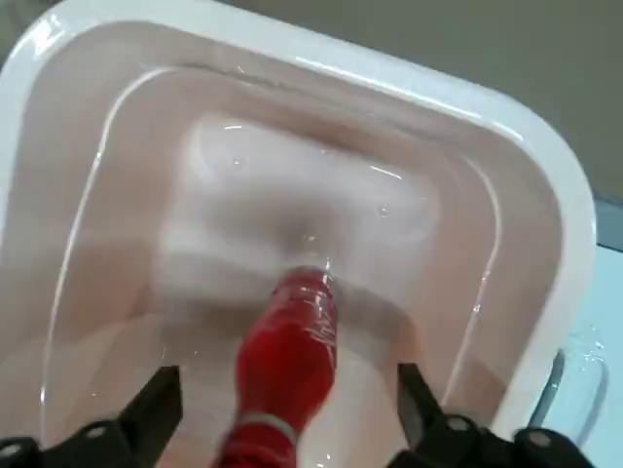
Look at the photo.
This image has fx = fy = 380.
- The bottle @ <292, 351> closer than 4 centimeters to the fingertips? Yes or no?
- yes
